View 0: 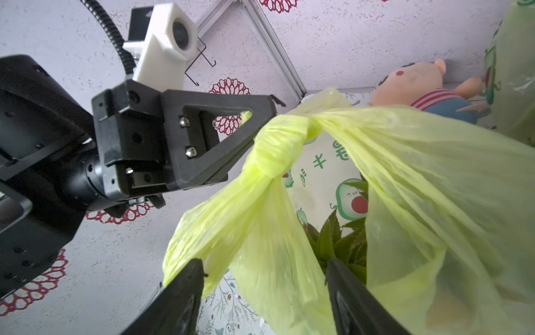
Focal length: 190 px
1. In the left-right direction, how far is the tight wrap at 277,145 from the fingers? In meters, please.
0.006 meters to the right.
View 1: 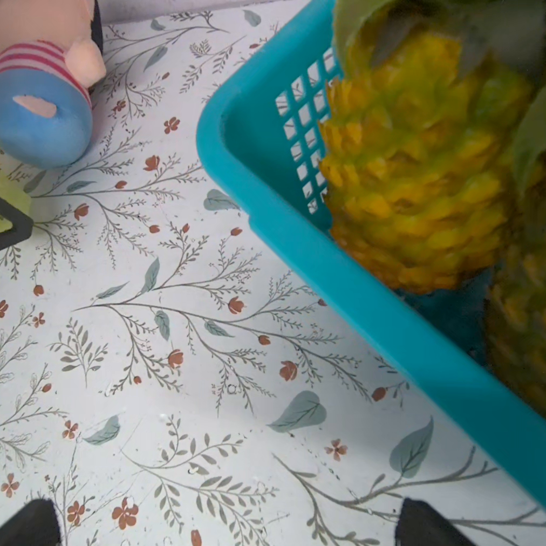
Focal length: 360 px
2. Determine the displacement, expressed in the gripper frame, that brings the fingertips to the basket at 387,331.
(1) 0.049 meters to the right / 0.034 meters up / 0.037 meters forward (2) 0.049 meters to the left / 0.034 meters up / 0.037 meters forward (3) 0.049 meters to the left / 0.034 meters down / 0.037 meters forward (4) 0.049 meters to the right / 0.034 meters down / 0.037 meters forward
1
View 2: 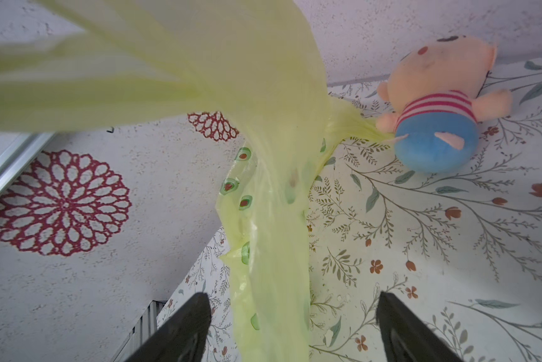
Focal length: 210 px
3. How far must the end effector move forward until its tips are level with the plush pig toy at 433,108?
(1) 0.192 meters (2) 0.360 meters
1
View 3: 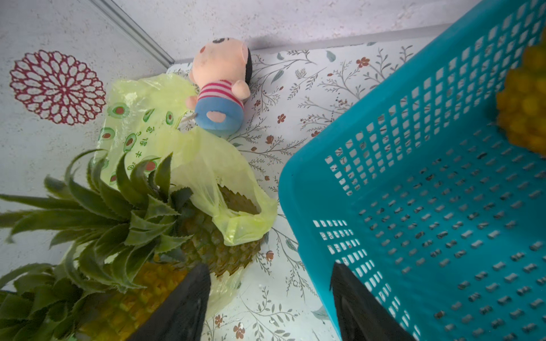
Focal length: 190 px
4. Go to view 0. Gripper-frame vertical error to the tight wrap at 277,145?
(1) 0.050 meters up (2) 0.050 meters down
1
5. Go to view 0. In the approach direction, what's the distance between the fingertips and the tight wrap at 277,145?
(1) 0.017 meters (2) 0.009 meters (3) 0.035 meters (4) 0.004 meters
3
